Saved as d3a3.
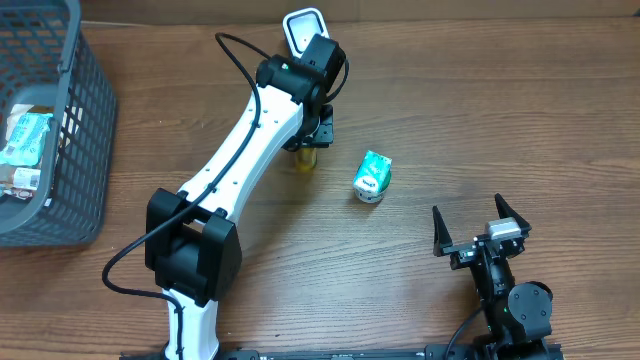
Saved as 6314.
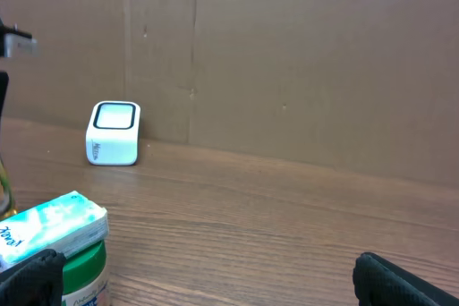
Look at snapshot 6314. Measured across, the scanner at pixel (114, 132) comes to 9.0cm.
